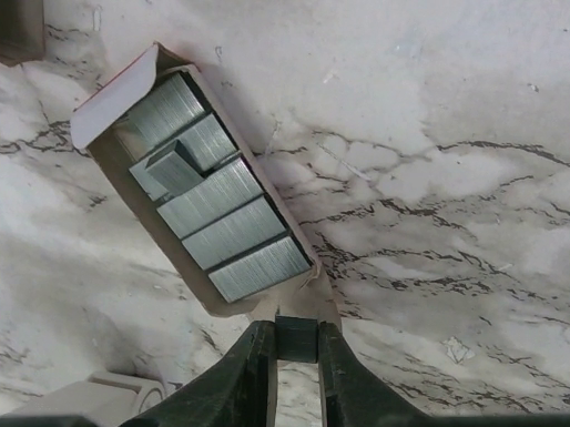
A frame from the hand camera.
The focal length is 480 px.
Q1. Locate the open tray with one point. Don't guess: give 'unknown' if it isn't shown.
A1. (277, 296)

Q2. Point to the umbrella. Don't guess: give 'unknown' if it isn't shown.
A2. unknown

